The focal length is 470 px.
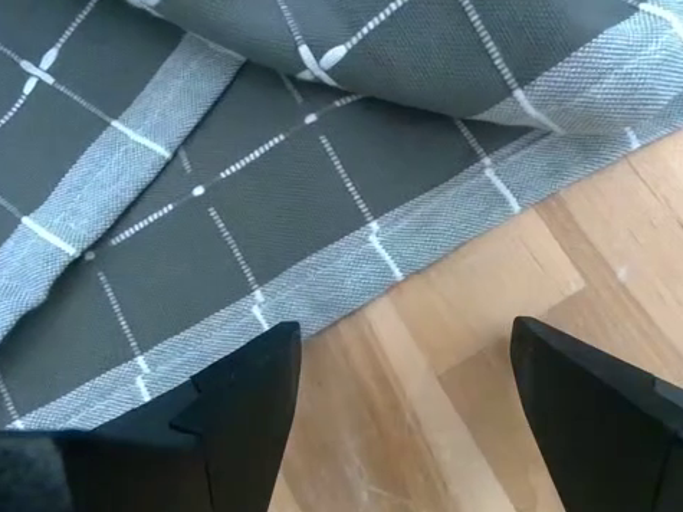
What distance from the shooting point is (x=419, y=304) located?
0.109 metres

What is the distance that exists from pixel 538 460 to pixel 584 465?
0.94 inches

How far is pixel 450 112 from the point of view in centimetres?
10.8

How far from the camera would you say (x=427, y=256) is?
0.112 m

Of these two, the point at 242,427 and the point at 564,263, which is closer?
the point at 242,427

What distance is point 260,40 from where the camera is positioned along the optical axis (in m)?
0.108

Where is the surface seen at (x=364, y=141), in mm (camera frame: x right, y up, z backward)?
(6, 30, -121)

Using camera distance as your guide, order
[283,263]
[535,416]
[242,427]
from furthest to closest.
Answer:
[283,263] → [535,416] → [242,427]

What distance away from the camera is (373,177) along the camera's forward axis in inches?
4.67

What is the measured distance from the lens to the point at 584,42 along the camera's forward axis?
88 mm

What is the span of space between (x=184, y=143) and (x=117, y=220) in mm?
28

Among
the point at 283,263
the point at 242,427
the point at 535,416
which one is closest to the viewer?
the point at 242,427

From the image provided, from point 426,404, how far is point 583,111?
0.072 m

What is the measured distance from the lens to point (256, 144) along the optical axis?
12.6 centimetres

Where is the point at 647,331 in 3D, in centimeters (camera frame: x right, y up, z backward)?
(7.0, -1.7, -10.1)

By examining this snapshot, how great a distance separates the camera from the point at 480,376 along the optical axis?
0.341 feet

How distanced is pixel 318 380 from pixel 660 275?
83 millimetres

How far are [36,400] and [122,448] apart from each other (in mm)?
96

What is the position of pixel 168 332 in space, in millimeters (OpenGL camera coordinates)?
(-43, -19, -120)

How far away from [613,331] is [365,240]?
2.41 inches

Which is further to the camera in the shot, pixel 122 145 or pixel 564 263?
pixel 122 145

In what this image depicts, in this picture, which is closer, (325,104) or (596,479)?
(596,479)

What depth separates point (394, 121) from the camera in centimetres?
12.0
